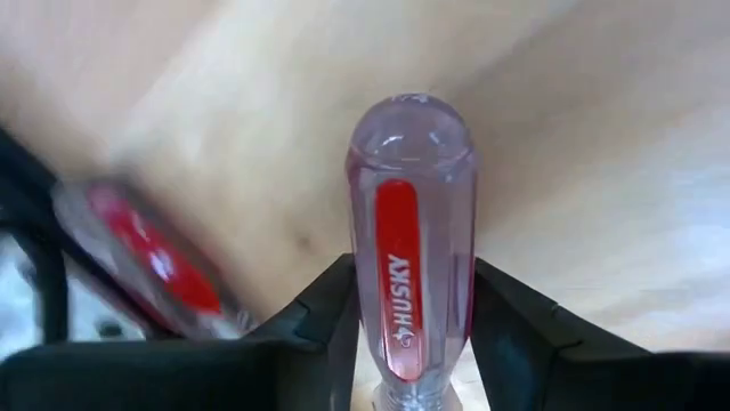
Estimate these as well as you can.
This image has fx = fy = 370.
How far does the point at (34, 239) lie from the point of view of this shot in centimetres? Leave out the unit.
11.6
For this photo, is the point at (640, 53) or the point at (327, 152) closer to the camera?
point at (640, 53)
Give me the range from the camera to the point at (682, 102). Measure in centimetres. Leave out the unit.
8.1
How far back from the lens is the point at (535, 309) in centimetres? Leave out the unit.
7.0
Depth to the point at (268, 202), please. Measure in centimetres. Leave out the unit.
12.0
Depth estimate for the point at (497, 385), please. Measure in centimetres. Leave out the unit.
7.8
